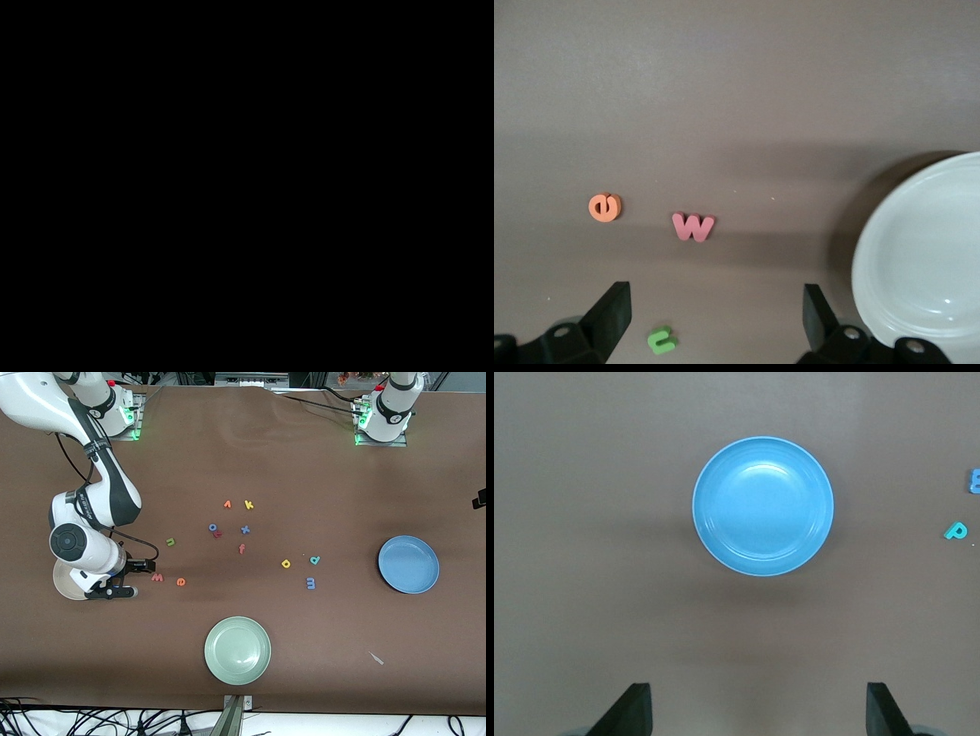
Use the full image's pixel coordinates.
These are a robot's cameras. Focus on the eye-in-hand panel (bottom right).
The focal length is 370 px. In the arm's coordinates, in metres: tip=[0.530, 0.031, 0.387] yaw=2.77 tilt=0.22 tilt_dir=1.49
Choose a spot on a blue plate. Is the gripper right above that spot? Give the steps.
Blue plate: at (764, 506)
Spot straight below the gripper: (758, 517)
Offset right in the picture ≈ 0.009 m
Offset up in the picture ≈ 0.015 m
Picture right, in the arm's axes = (cos(yaw), sin(yaw)) = (cos(2.77), sin(2.77)) = (-0.932, 0.363)
Picture up, in the arm's axes = (-sin(yaw), cos(yaw)) = (-0.363, -0.932)
Move = offset right × picture right + offset up × picture up = 0.009 × (-0.932, 0.363) + 0.015 × (-0.363, -0.932) = (-0.014, -0.011) m
Target = tip + move = (0.530, 0.031) + (-0.014, -0.011) = (0.516, 0.020) m
Distance to move = √((-0.014)² + (-0.011)²) = 0.018 m
Lined up (within 0.02 m)? 0.018 < 0.02, so yes
